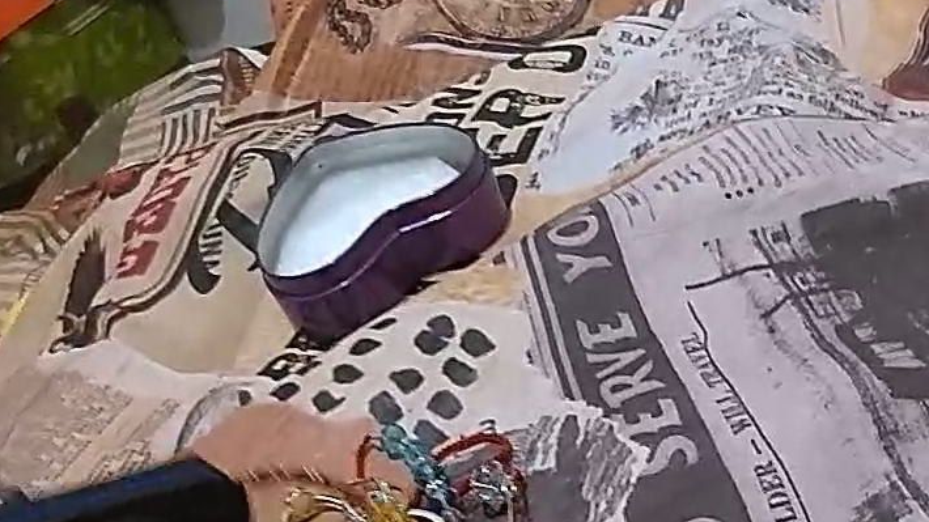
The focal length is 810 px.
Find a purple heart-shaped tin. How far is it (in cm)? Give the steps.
Location: (382, 233)
Edge pixels: (263, 280), (483, 150)
Span in pixels = sqrt((483 - 263)^2 + (280 - 150)^2) = 256 px
Physical span: about 10.0 cm
Depth = focal length * physical span / span in pixels = 810 * 10.0 / 256 = 31.6 cm
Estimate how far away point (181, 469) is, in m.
0.149
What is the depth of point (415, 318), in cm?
23.7
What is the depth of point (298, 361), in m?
0.304
